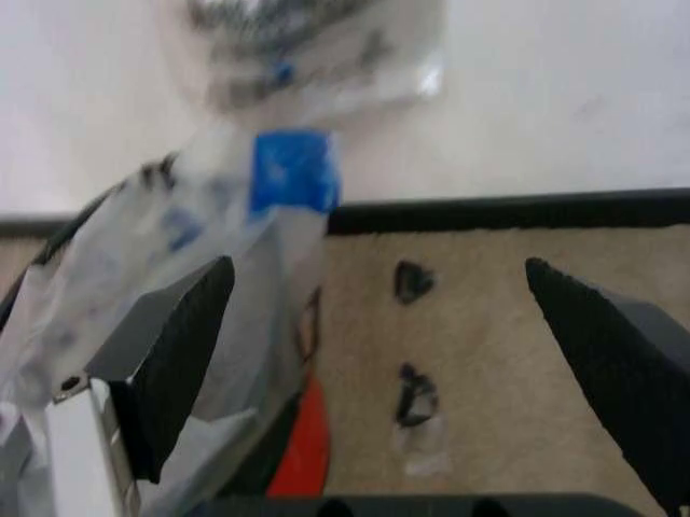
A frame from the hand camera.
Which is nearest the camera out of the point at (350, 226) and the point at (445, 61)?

the point at (445, 61)

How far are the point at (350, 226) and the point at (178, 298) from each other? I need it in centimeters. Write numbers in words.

forty-nine centimetres

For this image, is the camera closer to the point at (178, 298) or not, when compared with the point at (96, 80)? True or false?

true

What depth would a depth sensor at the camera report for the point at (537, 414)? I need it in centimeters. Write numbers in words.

forty-one centimetres

